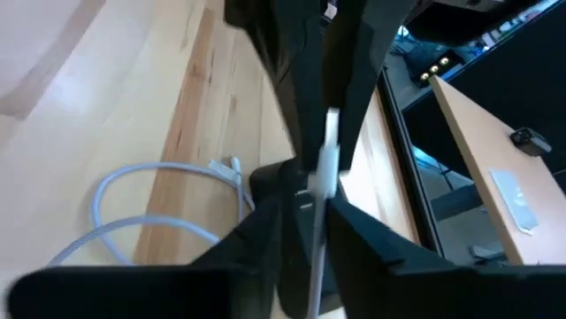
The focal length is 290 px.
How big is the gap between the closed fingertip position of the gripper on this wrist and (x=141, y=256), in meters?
0.148

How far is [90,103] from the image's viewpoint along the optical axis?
9.14 inches

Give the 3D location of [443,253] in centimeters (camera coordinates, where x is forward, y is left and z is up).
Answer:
(36.2, -20.5, -12.1)

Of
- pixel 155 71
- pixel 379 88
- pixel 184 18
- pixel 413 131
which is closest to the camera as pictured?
pixel 155 71

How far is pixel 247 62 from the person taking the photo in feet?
1.213

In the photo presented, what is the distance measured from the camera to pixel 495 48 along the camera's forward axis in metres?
1.542

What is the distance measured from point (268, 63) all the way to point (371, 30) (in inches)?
1.66

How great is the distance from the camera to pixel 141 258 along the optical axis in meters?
0.198

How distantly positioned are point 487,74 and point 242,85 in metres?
1.810

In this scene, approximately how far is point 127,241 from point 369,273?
18.6cm

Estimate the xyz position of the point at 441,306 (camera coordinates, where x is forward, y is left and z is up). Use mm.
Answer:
(42, -24, -22)

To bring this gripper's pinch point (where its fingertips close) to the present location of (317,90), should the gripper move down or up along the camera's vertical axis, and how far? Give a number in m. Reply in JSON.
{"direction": "up", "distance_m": 0.042}

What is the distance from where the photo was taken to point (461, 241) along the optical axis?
2154 millimetres

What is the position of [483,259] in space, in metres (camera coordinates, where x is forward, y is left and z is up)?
(2.149, -1.522, -0.761)

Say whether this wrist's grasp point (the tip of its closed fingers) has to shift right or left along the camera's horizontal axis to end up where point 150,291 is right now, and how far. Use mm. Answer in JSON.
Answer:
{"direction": "left", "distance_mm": 26}

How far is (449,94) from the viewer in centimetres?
99.2

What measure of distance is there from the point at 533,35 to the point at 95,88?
1946 mm

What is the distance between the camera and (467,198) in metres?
1.167

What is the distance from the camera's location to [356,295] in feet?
0.244

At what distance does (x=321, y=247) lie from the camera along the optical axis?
0.358ft

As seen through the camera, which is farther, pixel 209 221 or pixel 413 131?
pixel 413 131

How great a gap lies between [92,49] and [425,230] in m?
0.433

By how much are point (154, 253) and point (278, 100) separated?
6.07 inches

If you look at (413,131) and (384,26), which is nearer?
(384,26)

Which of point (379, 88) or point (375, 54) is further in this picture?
point (379, 88)

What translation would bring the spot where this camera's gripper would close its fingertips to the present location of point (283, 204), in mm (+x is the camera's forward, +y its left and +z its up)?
(126, 9, -19)

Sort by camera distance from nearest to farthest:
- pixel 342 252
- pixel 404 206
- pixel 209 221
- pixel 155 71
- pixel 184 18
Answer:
pixel 342 252 < pixel 209 221 < pixel 155 71 < pixel 184 18 < pixel 404 206
